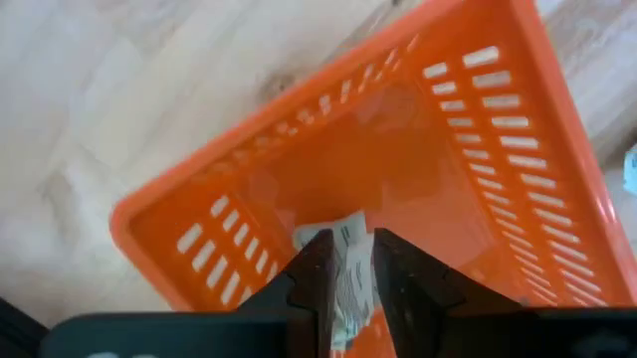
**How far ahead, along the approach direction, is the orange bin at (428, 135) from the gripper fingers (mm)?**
~32 mm.

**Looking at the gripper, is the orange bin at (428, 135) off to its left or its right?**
Right.

